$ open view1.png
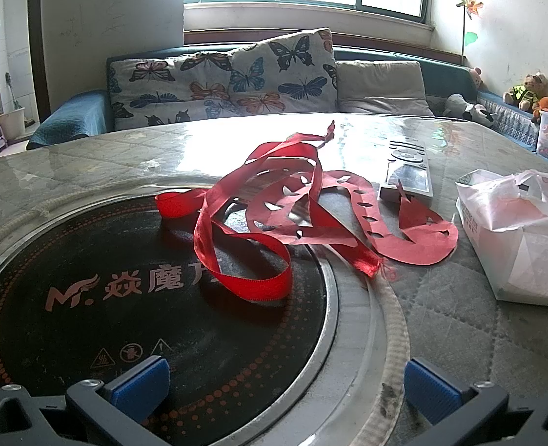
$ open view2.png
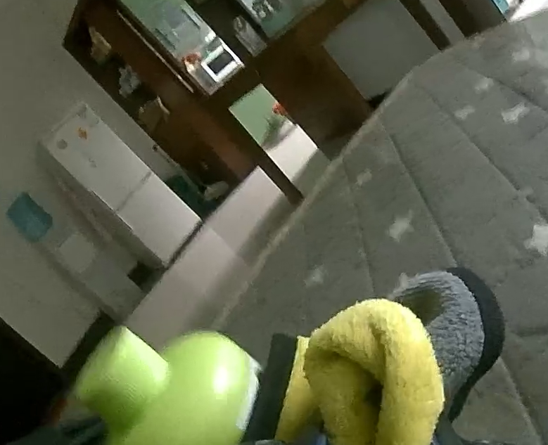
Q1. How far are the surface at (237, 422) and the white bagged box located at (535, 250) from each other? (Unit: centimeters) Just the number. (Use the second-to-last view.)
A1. 17.8

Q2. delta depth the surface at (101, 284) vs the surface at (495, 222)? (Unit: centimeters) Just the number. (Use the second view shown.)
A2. 379.0

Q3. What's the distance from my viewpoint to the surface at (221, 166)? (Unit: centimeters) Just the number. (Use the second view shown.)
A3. 404.3

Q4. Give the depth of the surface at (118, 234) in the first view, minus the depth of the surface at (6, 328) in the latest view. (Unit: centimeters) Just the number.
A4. -352.3

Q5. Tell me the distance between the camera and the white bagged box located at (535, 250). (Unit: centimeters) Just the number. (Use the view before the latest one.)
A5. 16.5

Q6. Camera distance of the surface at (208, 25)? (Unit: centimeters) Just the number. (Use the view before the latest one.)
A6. 224.9

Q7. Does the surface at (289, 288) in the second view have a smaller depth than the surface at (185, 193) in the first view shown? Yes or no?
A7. no

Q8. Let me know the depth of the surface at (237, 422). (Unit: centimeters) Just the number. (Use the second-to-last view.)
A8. 12.8

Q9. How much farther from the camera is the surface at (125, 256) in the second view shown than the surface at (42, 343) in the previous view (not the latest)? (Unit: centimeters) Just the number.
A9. 396.6

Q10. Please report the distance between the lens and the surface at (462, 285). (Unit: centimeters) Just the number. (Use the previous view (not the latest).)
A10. 19.7

